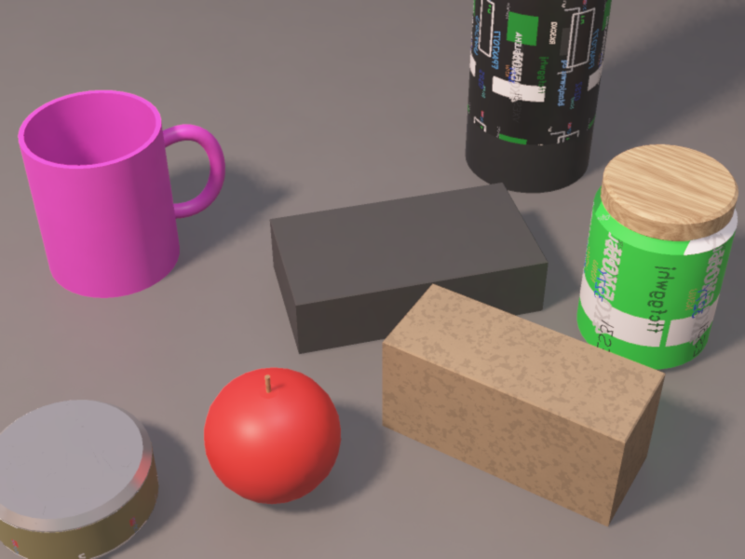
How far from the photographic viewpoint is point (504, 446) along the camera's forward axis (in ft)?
1.955

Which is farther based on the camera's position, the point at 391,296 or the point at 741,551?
the point at 391,296

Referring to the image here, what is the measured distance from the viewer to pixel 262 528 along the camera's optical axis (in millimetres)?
590

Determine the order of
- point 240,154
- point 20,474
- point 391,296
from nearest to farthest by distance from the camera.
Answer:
point 20,474 < point 391,296 < point 240,154

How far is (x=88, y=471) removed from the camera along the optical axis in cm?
57.4

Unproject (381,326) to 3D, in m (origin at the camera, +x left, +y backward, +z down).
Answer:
(-0.005, -0.686, 0.028)

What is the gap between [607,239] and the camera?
24.75 inches

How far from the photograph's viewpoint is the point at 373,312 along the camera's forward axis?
677 millimetres

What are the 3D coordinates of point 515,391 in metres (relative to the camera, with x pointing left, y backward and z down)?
(-0.070, -0.572, 0.055)

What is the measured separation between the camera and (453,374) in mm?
585

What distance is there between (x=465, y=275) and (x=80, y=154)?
0.854 ft

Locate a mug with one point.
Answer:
[114,201]

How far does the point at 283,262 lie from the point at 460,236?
10.8cm

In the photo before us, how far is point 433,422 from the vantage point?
0.615m

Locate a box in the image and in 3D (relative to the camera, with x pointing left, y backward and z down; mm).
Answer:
(399, 259), at (-16, -687, -12)

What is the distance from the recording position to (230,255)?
2.472 ft

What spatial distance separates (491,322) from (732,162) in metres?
0.311

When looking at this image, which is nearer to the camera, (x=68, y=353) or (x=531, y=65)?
(x=68, y=353)

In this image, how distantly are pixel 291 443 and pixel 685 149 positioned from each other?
27.4 cm
